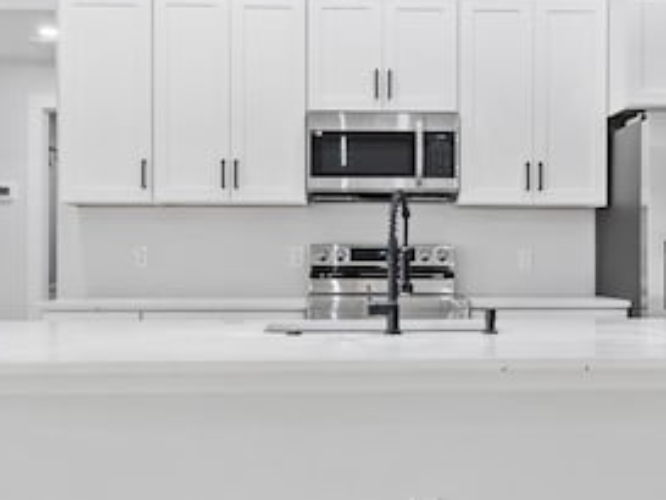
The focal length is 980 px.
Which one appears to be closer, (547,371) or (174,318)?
(547,371)

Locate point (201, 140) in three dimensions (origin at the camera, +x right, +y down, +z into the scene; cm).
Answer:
(-63, -53, 477)

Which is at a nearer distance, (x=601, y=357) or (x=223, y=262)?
(x=601, y=357)

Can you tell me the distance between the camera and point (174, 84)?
187 inches

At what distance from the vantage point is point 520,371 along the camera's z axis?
2309mm

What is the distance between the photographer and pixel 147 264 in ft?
16.9

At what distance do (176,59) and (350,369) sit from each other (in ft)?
9.69

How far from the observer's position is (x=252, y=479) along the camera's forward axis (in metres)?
2.38

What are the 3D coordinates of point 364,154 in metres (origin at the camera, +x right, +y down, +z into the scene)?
(0.16, -0.46, 4.77)

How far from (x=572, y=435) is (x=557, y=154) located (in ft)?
8.73

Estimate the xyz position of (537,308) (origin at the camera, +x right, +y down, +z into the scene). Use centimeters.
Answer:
(99, 28, 467)

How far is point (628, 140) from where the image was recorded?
4731mm

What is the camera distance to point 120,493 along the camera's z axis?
2.37m

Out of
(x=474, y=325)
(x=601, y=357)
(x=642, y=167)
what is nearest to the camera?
(x=601, y=357)

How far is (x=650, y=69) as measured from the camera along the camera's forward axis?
457 cm

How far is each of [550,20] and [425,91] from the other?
72cm

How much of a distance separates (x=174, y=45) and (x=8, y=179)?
1883mm

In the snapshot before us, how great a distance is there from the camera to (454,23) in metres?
4.78

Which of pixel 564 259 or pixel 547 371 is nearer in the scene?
pixel 547 371

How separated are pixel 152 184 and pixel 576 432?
291cm

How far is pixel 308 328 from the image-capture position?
9.35 ft

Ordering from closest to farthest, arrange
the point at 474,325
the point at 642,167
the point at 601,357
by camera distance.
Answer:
the point at 601,357, the point at 474,325, the point at 642,167

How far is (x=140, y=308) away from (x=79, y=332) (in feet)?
6.30
